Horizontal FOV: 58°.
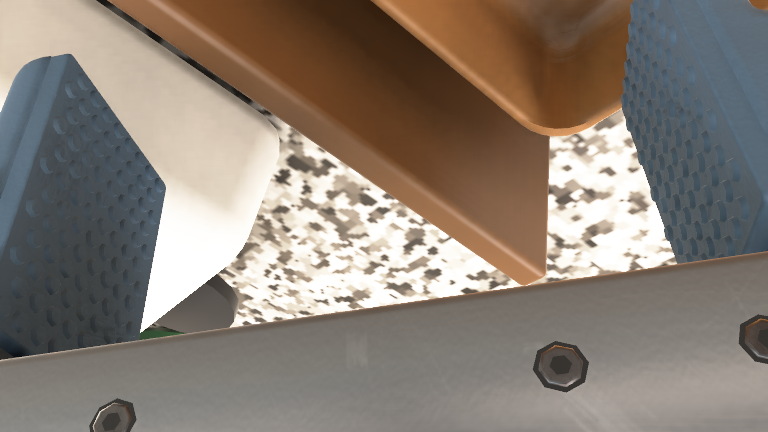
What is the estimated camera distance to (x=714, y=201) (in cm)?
9.3

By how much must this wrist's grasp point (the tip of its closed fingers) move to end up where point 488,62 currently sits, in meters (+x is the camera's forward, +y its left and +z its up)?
(0.015, -0.025, 0.007)

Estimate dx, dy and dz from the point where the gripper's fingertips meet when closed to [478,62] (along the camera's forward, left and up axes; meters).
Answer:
(0.012, -0.023, 0.006)

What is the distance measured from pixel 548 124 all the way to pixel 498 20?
0.027 m

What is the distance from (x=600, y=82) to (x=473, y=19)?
3.0cm

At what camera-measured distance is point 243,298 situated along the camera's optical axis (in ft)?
0.967

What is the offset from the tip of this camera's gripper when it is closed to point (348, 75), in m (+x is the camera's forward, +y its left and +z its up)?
(0.009, 0.003, 0.003)

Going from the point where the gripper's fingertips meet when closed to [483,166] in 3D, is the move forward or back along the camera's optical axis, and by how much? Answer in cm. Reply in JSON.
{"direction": "forward", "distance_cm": 2.7}

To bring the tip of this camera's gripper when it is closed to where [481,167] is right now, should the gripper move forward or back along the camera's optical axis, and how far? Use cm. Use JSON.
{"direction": "forward", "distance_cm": 2.6}

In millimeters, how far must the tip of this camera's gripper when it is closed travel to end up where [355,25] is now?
24

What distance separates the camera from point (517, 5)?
0.518 feet

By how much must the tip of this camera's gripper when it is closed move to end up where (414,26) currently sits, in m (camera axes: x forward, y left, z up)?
(0.004, -0.009, 0.011)

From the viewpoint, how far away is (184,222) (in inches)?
6.80

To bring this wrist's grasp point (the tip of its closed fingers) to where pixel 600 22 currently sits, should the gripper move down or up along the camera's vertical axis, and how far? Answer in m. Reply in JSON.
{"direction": "up", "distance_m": 0.018}

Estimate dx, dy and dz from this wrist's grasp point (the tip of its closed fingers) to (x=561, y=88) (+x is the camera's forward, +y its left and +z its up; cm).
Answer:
(2.5, -4.3, 0.3)

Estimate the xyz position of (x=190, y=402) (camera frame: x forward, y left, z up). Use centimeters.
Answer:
(6.8, 1.9, -1.8)

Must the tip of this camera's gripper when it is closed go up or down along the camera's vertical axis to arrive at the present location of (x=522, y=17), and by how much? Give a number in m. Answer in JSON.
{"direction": "up", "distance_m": 0.020}

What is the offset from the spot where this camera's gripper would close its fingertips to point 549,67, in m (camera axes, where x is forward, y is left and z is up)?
(0.030, -0.041, 0.009)

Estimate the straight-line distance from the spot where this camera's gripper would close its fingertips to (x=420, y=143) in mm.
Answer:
21

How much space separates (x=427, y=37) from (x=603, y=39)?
4.5 cm
